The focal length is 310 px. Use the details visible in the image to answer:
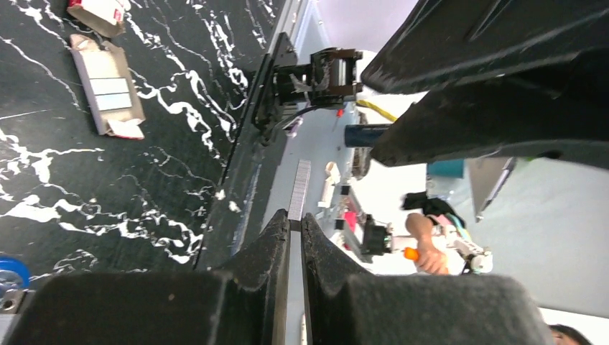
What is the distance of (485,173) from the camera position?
721 mm

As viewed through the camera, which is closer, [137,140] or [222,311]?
[222,311]

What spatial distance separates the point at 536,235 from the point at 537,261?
0.169 meters

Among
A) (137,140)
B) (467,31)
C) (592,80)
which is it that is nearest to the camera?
(467,31)

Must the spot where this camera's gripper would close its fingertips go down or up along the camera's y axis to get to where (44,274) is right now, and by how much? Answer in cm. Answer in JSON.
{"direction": "down", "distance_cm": 5.5}

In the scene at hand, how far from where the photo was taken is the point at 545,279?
6.540 ft

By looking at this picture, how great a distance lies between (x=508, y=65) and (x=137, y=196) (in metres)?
0.304

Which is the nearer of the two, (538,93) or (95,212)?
(538,93)

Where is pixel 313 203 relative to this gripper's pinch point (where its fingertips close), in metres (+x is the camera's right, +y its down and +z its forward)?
(0.036, 0.048, 0.574)

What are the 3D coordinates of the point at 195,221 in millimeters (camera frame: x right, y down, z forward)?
(-123, 54, 370)

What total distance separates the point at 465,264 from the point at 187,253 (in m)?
1.069

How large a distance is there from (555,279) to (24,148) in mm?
2645

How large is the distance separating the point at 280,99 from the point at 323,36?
31.9cm

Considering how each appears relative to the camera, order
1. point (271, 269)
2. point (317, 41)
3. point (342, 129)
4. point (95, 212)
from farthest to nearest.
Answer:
point (342, 129) → point (317, 41) → point (95, 212) → point (271, 269)

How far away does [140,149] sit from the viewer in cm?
29.9

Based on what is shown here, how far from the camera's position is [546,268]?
2007mm

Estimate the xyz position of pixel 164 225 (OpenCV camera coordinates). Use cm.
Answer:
(-14.3, 5.3, 32.8)

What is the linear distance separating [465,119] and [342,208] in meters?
0.806

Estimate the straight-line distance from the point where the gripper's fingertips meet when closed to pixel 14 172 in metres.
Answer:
0.202

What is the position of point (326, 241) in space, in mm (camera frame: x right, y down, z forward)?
(9, 21, 100)

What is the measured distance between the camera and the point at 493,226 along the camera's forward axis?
2.158 meters

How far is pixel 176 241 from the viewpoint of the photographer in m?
0.344

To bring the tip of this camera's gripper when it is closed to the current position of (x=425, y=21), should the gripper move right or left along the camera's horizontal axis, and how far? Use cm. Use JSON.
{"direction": "right", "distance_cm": 4.8}

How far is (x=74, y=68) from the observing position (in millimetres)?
242

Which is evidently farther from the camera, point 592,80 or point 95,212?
point 95,212

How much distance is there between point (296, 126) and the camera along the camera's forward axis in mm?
625

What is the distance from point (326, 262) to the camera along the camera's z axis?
0.266 ft
